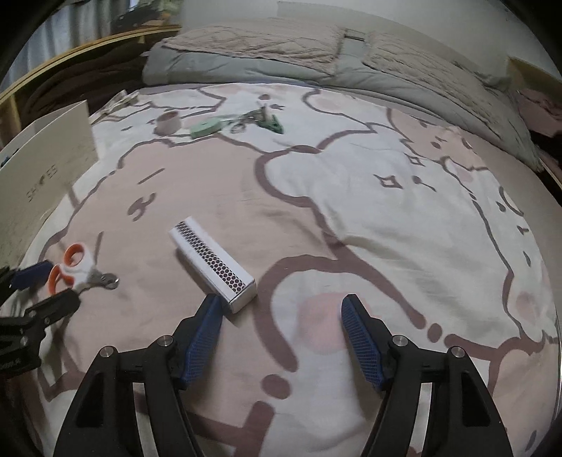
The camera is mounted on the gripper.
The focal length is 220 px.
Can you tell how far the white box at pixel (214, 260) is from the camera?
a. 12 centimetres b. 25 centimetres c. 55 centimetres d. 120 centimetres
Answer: a.
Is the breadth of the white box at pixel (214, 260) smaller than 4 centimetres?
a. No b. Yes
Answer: b.
